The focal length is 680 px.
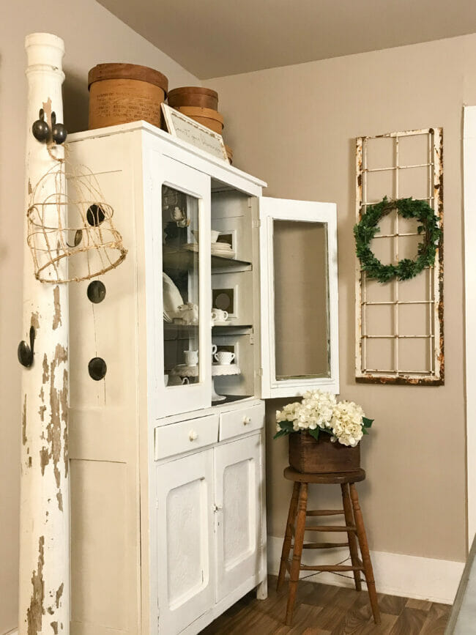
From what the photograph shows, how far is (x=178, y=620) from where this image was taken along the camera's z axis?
252cm

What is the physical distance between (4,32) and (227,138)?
5.20ft

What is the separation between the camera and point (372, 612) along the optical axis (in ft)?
10.3

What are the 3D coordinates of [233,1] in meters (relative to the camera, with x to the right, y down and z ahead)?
(-0.02, -1.39, 2.99)

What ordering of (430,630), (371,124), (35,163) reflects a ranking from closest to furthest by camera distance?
(35,163) < (430,630) < (371,124)

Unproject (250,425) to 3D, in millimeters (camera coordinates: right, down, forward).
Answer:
(59, 500, 3137)

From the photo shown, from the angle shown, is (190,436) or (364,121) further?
(364,121)

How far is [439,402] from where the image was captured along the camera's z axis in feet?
11.1

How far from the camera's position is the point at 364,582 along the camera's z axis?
353 cm

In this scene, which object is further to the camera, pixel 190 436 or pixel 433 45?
pixel 433 45

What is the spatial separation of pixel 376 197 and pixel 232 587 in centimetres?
203

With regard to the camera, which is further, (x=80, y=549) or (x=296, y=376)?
(x=296, y=376)

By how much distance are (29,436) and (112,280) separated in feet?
2.01

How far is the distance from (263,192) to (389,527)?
6.27 feet

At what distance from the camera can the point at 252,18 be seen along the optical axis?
3148 mm

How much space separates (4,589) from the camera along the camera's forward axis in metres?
2.47

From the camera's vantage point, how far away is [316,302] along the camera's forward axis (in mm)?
3434

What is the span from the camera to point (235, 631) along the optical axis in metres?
2.96

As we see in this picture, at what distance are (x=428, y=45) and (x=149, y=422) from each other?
240 cm

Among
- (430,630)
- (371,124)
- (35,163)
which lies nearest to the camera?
(35,163)

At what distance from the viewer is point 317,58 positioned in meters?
3.63

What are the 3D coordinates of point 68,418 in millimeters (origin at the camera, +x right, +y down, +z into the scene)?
(-621, 370, 2477)

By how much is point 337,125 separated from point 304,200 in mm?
429
